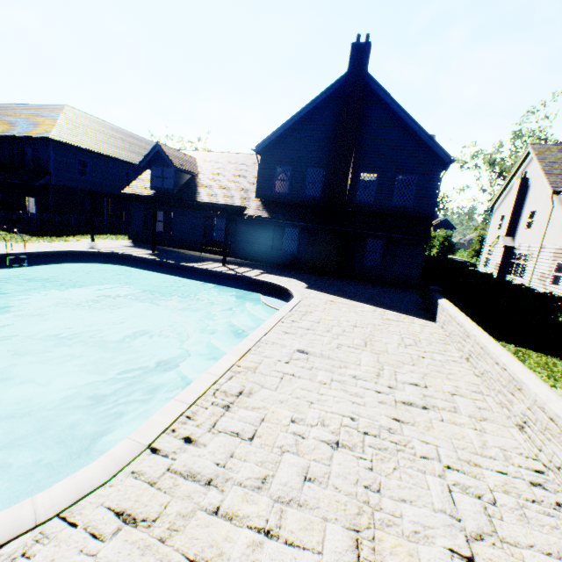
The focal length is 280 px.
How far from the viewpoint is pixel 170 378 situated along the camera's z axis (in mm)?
8945

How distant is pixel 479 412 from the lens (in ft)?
15.7

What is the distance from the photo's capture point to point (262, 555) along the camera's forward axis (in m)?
2.34

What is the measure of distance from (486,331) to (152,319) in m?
13.8

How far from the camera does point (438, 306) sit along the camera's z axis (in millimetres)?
9812

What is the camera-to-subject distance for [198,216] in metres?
19.3

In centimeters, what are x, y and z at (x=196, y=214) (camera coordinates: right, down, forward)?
(-583, -456, 1934)

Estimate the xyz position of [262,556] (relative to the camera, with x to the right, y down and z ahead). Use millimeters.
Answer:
(-150, 2292, 2340)

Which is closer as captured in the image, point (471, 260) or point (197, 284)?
point (197, 284)

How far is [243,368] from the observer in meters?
5.23

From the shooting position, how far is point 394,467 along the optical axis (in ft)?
11.2

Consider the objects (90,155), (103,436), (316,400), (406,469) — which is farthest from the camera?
(90,155)

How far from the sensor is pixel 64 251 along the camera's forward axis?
14195mm

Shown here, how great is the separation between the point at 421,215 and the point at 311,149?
7.24m

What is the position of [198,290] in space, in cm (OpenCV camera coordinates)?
(-419, 47, 1435)

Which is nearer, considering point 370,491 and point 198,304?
point 370,491

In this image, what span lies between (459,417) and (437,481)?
5.50 ft

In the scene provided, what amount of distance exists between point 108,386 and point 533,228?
90.1ft

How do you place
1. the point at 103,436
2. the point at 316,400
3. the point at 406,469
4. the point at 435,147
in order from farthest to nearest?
the point at 435,147, the point at 103,436, the point at 316,400, the point at 406,469

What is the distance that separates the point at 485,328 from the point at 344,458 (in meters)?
9.23

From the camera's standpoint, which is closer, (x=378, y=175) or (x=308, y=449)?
(x=308, y=449)

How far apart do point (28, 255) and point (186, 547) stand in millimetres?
15366

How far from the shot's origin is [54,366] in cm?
877
